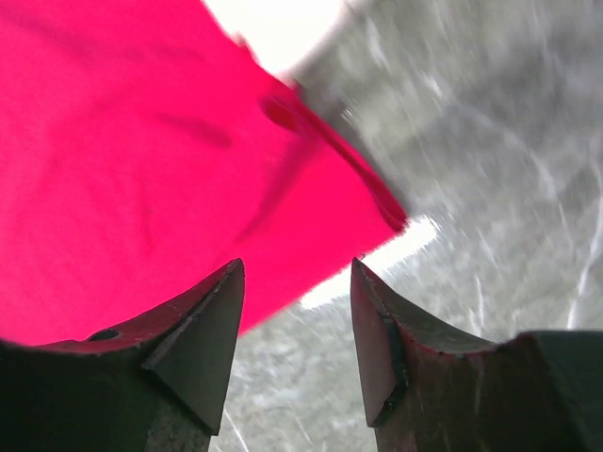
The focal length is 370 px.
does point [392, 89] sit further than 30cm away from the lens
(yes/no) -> No.
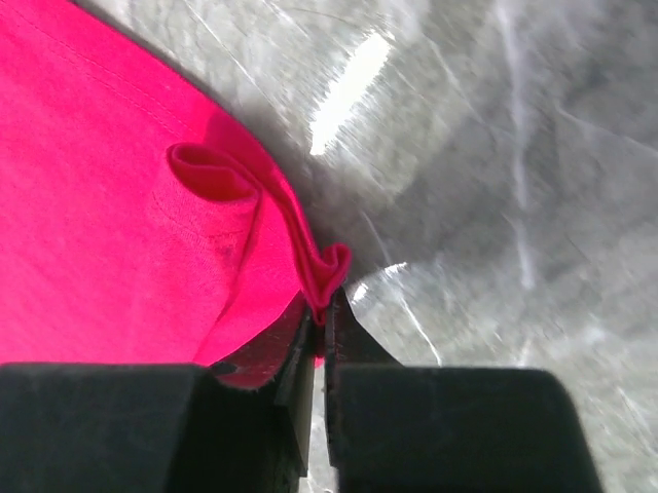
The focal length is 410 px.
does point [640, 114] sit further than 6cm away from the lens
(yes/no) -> Yes.
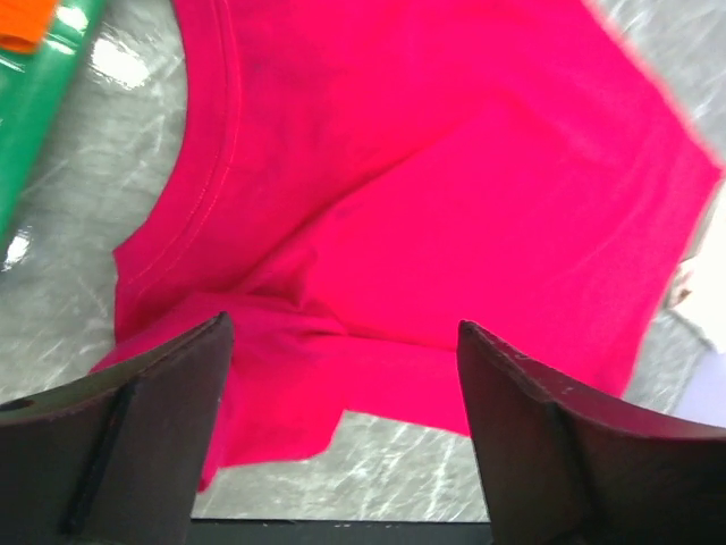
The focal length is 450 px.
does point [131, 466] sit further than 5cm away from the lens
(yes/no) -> Yes.
